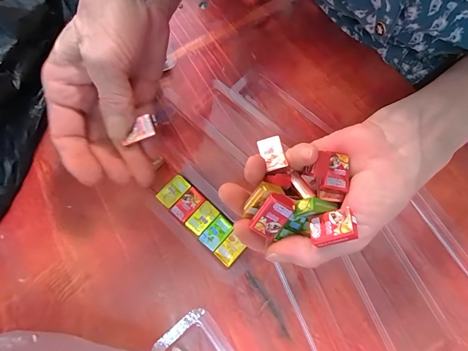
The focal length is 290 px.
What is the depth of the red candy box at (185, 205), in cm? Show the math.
Edges: (199, 192), (175, 217)
Real span ~ 2.9 cm
Span in the image = sqrt((199 - 175)**2 + (217 - 192)**2) = 35 px
Depth = focal length * real span / span in the image = 290 * 2.9 / 35 = 24.0 cm
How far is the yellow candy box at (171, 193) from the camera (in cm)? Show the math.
Edges: (161, 203), (185, 179)
Real span ~ 2.9 cm
Span in the image = sqrt((185 - 161)**2 + (203 - 179)**2) = 34 px
Depth = focal length * real span / span in the image = 290 * 2.9 / 34 = 24.7 cm
